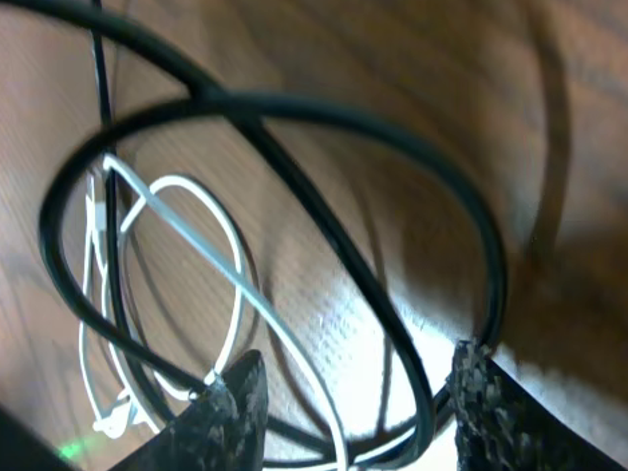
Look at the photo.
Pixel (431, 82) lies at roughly 10.6 centimetres from the camera.
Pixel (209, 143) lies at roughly 16.4 centimetres from the camera.
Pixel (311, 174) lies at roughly 13.3 centimetres from the camera.
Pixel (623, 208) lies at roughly 8.2 centimetres from the camera.
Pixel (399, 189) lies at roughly 11.4 centimetres from the camera.
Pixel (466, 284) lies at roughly 10.4 centimetres from the camera.
